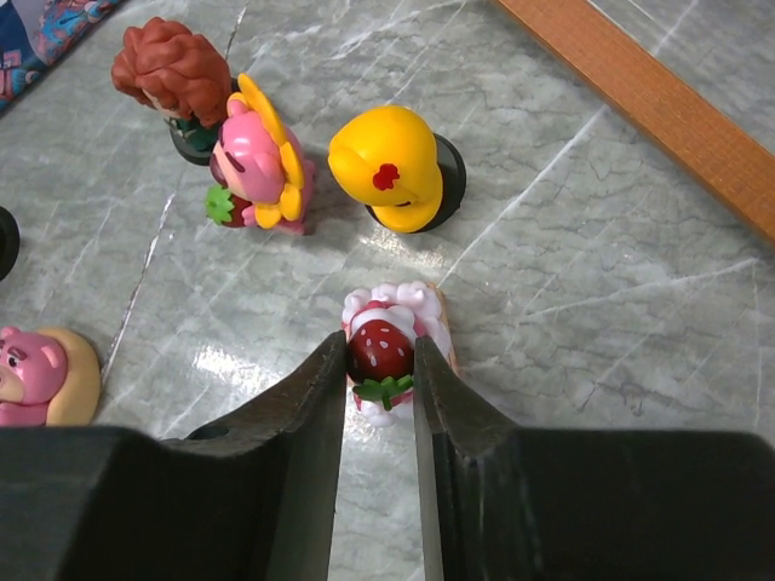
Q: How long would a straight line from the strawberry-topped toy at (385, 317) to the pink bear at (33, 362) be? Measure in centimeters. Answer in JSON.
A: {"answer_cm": 17.1}
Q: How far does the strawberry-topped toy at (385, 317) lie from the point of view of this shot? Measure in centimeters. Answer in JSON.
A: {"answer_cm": 15.0}
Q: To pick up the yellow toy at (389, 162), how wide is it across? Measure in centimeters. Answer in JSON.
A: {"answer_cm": 3.3}
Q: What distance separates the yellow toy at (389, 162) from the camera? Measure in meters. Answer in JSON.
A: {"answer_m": 0.155}
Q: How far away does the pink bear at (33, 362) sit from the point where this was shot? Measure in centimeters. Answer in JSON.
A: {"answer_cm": 21.0}
